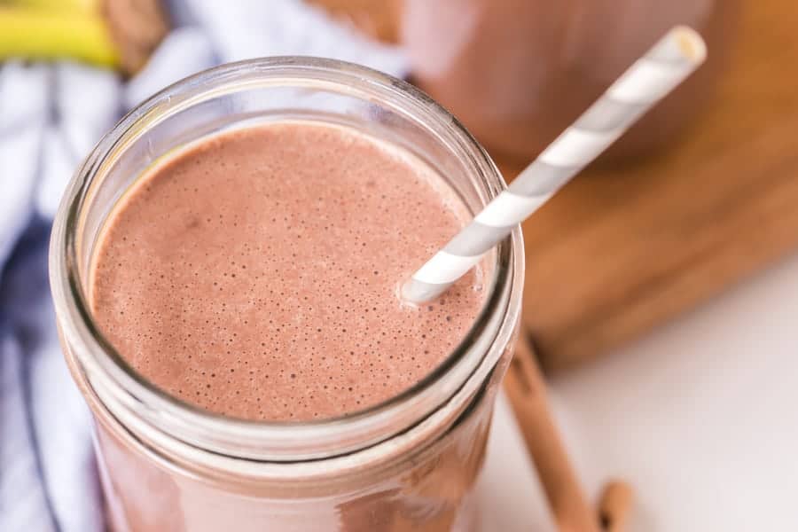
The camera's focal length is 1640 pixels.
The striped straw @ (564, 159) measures 6 mm across.
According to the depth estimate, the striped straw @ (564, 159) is 260 mm from the camera.
